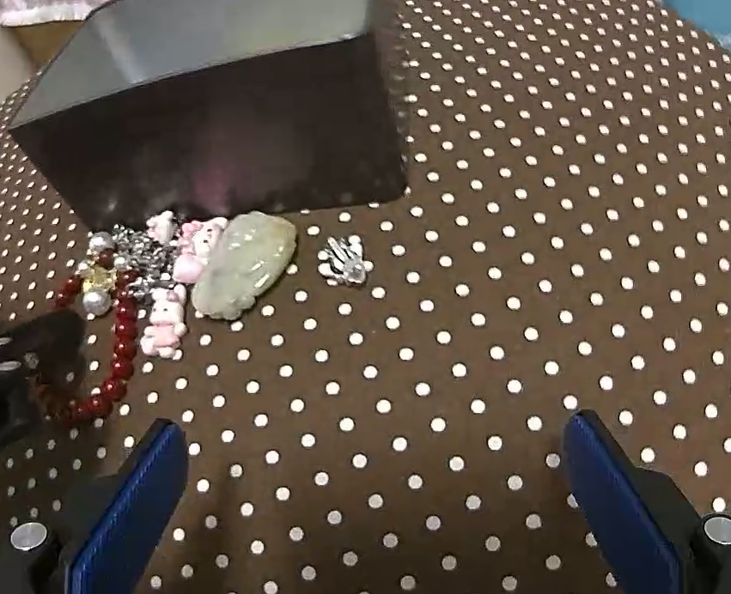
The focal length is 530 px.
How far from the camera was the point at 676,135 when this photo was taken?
0.588 ft

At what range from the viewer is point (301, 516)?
0.450ft

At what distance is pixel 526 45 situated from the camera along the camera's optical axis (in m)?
0.226

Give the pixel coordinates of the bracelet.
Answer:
[118,353]

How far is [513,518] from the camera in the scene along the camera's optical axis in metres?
0.126

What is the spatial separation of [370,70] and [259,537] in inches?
5.38

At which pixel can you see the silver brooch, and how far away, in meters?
(345, 260), 0.174 meters

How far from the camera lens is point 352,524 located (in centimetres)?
13.3

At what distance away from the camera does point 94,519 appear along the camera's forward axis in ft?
0.248

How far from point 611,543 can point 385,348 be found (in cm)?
9.2

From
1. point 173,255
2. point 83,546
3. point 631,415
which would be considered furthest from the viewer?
point 173,255

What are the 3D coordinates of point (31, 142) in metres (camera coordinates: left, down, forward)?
(0.126, -0.058, 0.166)

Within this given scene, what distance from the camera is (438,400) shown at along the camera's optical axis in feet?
0.484

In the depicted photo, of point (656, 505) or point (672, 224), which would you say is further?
point (672, 224)

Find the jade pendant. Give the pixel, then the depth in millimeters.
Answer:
(246, 267), 176 millimeters

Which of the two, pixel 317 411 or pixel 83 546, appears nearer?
pixel 83 546

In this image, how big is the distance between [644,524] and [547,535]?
55mm

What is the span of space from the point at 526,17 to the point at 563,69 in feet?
0.170

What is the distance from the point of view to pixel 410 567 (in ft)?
0.408

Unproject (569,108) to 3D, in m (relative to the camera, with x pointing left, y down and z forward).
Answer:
(-0.084, -0.077, 0.198)
